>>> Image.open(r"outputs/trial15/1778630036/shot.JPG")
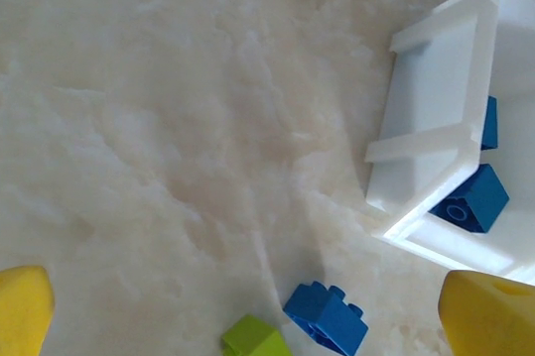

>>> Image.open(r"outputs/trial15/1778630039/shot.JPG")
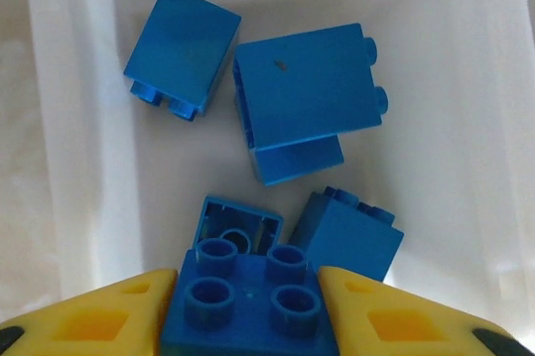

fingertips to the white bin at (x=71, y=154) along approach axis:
1.9 cm
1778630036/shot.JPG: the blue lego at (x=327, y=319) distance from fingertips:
12.6 cm
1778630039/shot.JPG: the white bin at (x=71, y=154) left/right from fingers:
Left by 4.5 cm
